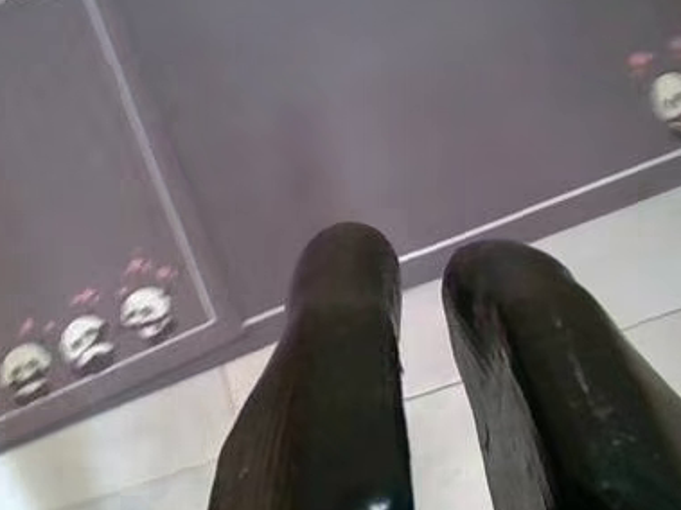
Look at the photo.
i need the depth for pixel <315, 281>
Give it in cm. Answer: approx. 8.5 centimetres
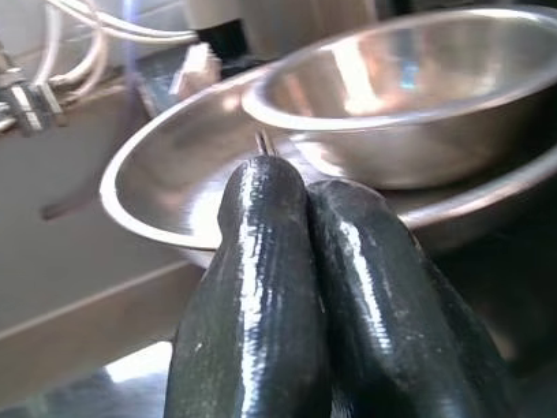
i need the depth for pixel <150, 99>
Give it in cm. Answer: approx. 44.4 centimetres
